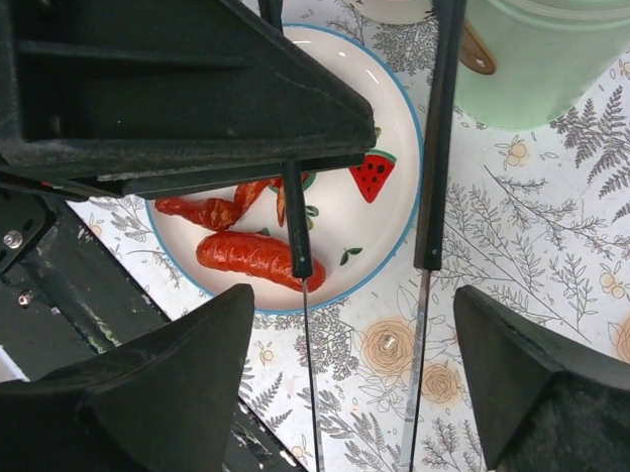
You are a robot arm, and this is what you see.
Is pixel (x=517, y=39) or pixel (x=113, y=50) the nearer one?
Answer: pixel (x=113, y=50)
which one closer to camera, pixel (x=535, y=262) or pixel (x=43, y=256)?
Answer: pixel (x=535, y=262)
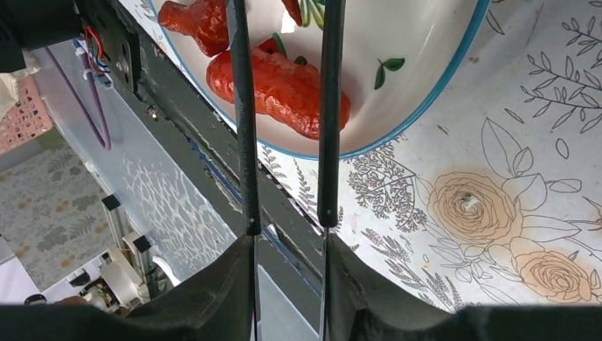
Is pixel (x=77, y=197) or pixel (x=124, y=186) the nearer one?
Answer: pixel (x=124, y=186)
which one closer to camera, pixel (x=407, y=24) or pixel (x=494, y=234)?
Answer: pixel (x=407, y=24)
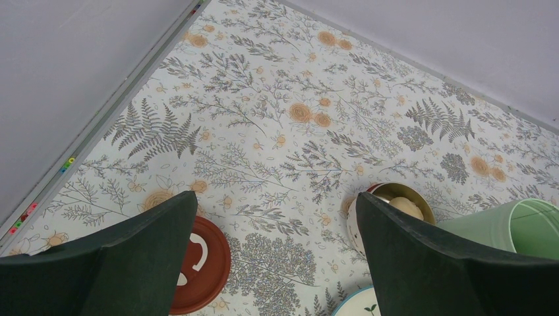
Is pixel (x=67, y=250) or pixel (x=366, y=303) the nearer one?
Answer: pixel (x=67, y=250)
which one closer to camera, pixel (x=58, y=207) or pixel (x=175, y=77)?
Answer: pixel (x=58, y=207)
